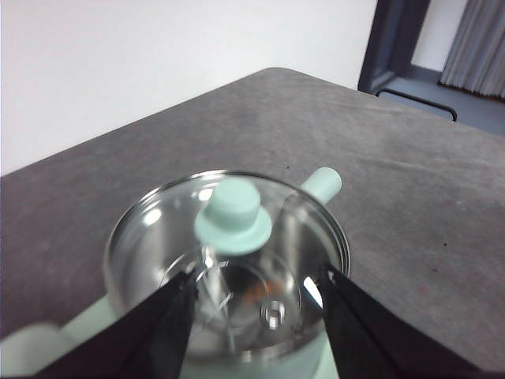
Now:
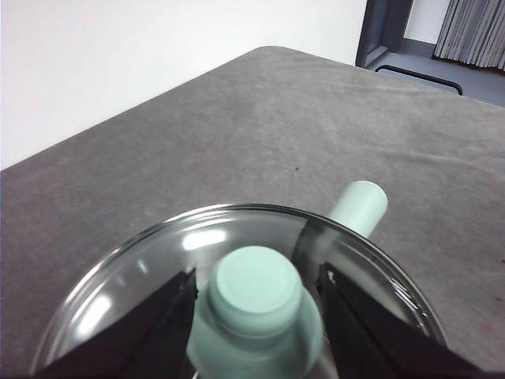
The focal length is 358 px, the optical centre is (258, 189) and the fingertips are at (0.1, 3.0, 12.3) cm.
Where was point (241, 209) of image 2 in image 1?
[236, 174]
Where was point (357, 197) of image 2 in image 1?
[318, 177]
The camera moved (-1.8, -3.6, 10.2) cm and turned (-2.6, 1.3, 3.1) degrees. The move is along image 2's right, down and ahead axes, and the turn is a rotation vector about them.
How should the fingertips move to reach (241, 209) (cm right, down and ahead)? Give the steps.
Same point in image 1: (236, 174)
Lens distortion: small
With the camera's turn undone = (236, 174) rotated by (2.6, -1.3, -3.1) degrees = (227, 159)
Disparity in y = 159 − 209 = -50 px
Pixels from centre = 159 − 189 = -30 px
Depth = (focal length × move down − pixels from centre × move ahead) / disparity = (358 × (-3.6) − (-30) × 10.2) / (-50) = (-1288.8 − (-306)) / (-50) = -982.8 / (-50) = 19.7 cm
Right of the camera = (x − centre x) × depth / focal length = (241 − 258) × 19.7 / 358 = -0.9 cm
Down from the camera = (y − centre y) × depth / focal length = (209 − 189) × 19.7 / 358 = 1.1 cm
Offset = (right, down, depth) − fingertips = (-0.9, 1.1, 19.7) − (0.1, 3.0, 12.3) = (-1.0, -1.9, 7.4) cm
Between the fingers? no
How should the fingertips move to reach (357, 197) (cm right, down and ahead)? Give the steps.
Same point in image 1: (318, 177)
Lens distortion: small
With the camera's turn undone = (318, 177) rotated by (2.6, -1.3, -3.1) degrees = (309, 158)
Disparity in x = 309 − 357 = -48 px
Pixels from centre = 309 − 258 = 51 px
Depth = (focal length × move right − pixels from centre × move ahead) / disparity = (358 × (-1.8) − 51 × 10.2) / (-48) = (-644.4 − 520.2) / (-48) = -1164.6 / (-48) = 24.3 cm
Right of the camera = (x − centre x) × depth / focal length = (357 − 258) × 24.3 / 358 = 6.7 cm
Down from the camera = (y − centre y) × depth / focal length = (197 − 189) × 24.3 / 358 = 0.5 cm
Offset = (right, down, depth) − fingertips = (6.7, 0.5, 24.3) − (0.1, 3.0, 12.3) = (6.6, -2.5, 12.0) cm
Between the fingers? no
